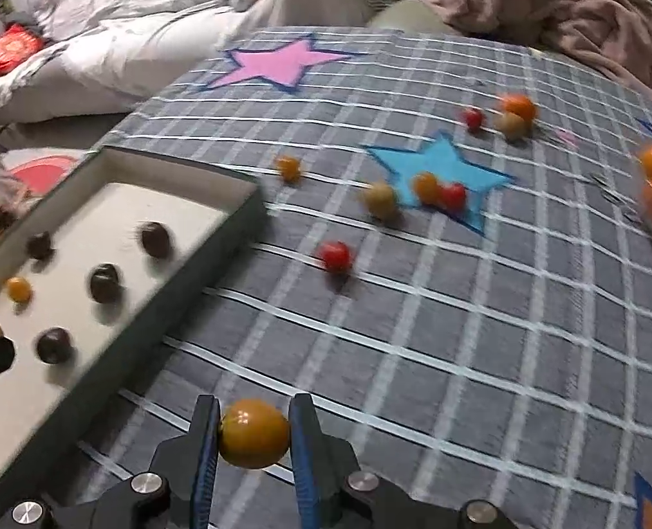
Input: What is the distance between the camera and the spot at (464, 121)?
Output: ~361mm
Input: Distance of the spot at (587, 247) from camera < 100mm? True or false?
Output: False
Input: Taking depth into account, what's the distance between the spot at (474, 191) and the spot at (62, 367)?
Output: ~327mm
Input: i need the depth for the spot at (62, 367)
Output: ~215mm
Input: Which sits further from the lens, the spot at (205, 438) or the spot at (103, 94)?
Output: The spot at (103, 94)
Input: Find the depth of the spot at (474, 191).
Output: ~293mm
